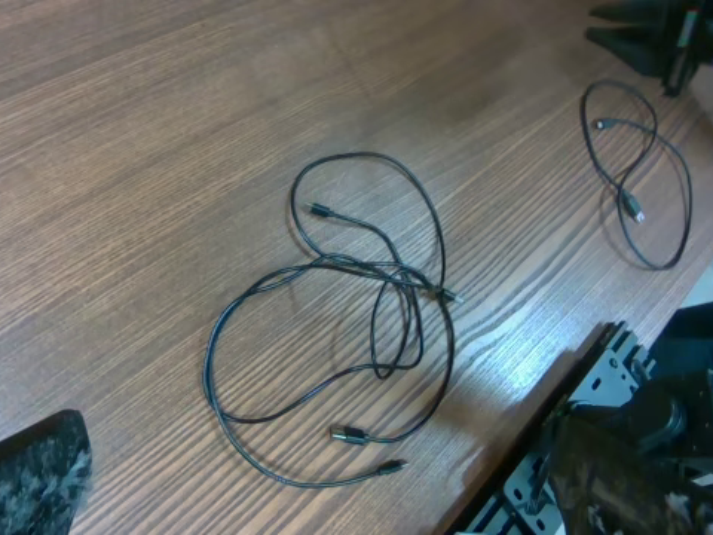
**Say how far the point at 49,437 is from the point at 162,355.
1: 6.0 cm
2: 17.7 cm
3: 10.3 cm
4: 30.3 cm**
4

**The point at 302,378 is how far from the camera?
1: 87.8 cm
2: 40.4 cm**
2

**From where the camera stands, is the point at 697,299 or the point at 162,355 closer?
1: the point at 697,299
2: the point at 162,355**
2

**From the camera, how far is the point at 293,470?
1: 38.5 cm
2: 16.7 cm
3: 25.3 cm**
1

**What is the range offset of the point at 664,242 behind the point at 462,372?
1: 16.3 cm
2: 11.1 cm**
1

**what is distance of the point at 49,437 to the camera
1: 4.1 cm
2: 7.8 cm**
2

